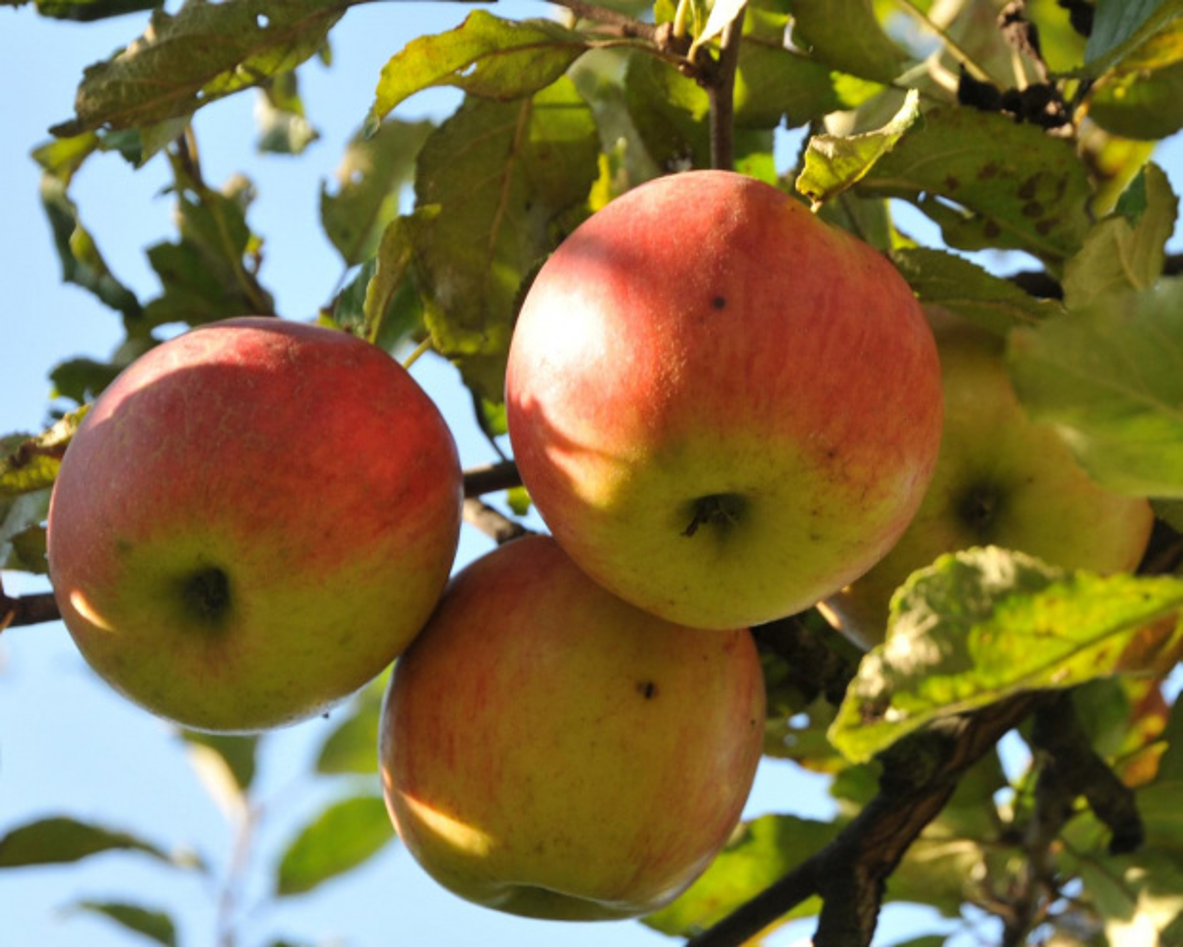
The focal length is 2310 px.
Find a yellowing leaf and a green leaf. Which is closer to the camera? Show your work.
Yellowing leaf: at (479, 62), depth ≈ 43.9 cm
Green leaf: at (498, 216), depth ≈ 50.8 cm
Compare the depths: 43.9 < 50.8
Answer: yellowing leaf
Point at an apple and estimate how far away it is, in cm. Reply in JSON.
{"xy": [720, 399], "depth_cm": 38.0}
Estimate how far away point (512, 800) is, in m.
0.44
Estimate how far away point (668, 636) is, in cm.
44.6
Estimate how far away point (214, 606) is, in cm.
42.7
